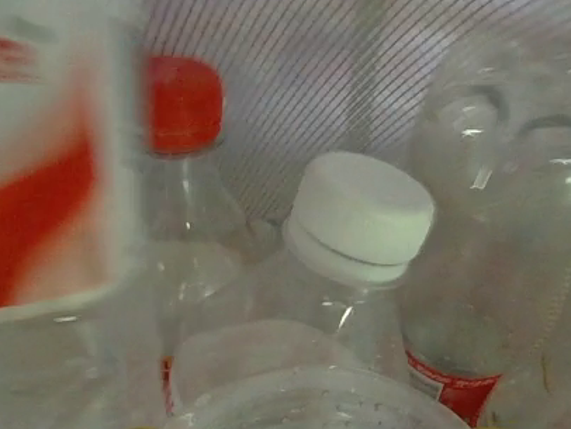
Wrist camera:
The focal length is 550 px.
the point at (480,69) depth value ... 18.8cm
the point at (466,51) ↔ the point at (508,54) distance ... 1.3cm
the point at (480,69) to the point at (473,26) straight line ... 1.6cm
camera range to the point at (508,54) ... 18.1cm
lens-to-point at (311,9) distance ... 17.9cm
